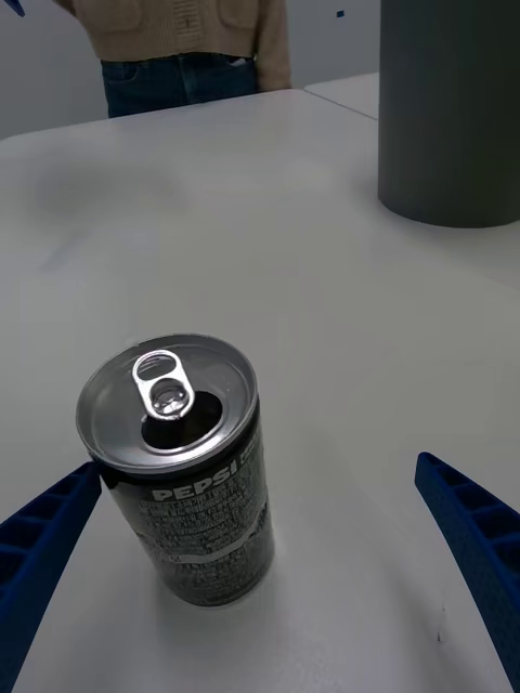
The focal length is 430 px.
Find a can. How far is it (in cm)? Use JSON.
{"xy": [181, 441], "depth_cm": 11.3}
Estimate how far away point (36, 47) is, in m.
1.46
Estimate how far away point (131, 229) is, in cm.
43.2
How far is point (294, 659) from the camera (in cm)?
15.5
